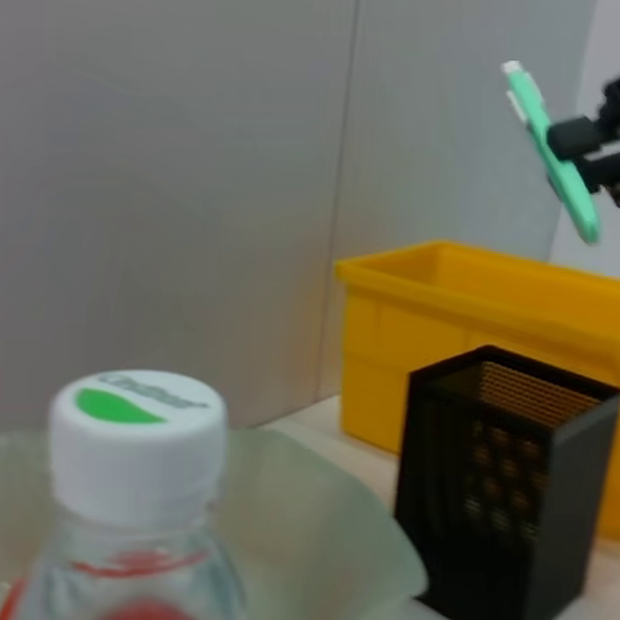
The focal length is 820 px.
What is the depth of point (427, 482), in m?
0.374
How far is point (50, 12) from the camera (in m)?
0.362
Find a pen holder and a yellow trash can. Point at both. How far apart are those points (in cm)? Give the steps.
Pen holder: at (509, 437), depth ~ 34.2 cm
Yellow trash can: at (428, 303), depth ~ 48.2 cm
Difference in the image plane ~ 5.7 cm
Depth difference = 48.2 - 34.2 = 14.0 cm
Straight-line distance = sqrt(difference in the image plane**2 + depth difference**2) = sqrt(5.7**2 + 14.0**2) = 15.1 cm
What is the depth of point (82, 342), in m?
0.423
